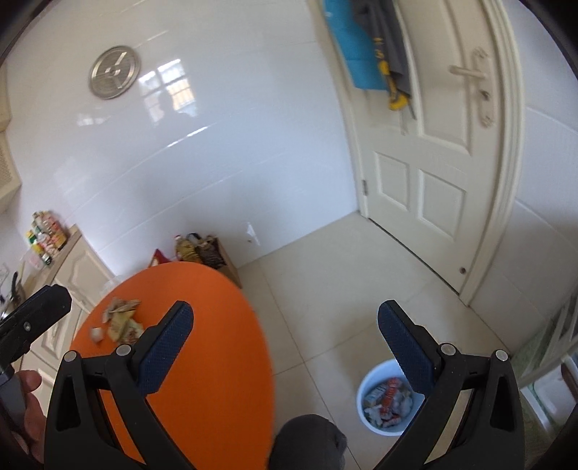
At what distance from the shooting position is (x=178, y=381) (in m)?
0.245

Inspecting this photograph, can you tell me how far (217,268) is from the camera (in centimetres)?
117.1

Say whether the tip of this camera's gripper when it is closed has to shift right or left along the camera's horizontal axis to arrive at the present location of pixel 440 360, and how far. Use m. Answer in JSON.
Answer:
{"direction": "right", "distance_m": 0.057}

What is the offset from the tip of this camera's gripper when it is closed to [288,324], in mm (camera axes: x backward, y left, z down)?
(-929, -26, 391)

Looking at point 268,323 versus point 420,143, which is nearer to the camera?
point 420,143

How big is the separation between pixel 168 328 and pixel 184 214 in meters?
1.209

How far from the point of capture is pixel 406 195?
1003 mm

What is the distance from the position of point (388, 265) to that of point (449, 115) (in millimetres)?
857

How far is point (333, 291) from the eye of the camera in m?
1.143

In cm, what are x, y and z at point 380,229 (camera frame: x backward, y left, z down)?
(-139.3, -65.2, -6.5)

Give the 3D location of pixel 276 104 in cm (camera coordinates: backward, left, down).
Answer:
(-103.0, 3.5, -71.1)

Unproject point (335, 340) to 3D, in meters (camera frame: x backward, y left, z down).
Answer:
(-0.922, -0.236, 0.460)

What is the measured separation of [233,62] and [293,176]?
0.748m

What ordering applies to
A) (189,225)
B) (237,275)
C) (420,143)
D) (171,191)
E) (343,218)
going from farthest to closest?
(343,218)
(237,275)
(189,225)
(171,191)
(420,143)

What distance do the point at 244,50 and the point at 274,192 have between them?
84.5 centimetres

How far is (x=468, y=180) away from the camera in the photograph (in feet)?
1.916

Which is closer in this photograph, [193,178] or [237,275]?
[193,178]

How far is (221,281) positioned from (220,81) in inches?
39.56

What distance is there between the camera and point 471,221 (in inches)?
25.49

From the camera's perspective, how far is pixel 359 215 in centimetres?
156.3

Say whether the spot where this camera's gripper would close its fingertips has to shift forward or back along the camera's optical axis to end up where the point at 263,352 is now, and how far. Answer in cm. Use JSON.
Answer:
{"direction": "forward", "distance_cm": 12.3}

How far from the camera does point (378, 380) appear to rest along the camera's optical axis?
0.609 meters

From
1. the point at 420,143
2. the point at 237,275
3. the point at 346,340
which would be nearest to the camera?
the point at 420,143

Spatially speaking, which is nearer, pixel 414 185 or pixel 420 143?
pixel 420 143

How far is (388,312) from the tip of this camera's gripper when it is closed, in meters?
0.061

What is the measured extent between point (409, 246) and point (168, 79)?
158.5 centimetres

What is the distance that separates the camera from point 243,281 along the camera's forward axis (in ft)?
4.520
